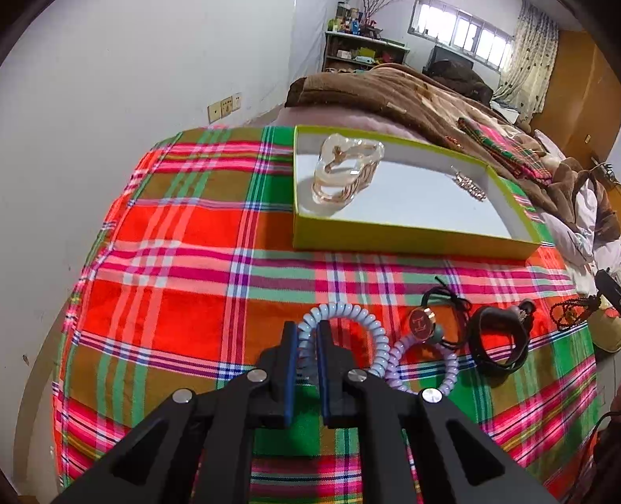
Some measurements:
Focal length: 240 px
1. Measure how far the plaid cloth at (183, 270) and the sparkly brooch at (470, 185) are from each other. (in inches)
13.3 inches
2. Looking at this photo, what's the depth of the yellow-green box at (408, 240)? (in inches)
6.7 inches
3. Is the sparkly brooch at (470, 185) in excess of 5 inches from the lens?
Yes
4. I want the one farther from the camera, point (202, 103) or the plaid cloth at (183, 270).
Point (202, 103)
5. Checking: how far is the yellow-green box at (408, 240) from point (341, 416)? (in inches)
5.5 inches
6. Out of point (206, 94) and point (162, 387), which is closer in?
Point (162, 387)
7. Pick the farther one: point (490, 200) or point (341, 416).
Point (490, 200)
